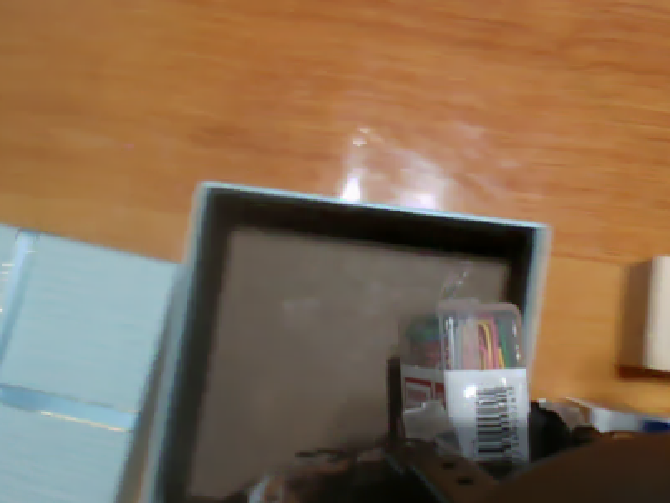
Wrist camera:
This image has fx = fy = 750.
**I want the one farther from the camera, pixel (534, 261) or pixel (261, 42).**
pixel (261, 42)

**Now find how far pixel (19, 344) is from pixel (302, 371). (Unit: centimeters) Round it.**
13

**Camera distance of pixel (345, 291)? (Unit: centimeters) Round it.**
38

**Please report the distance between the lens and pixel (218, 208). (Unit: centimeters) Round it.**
34

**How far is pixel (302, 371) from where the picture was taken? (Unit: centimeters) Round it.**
37

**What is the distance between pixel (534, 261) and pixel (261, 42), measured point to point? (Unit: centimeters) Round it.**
19

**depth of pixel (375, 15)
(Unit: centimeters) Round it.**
39

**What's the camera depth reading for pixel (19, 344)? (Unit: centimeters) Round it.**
35

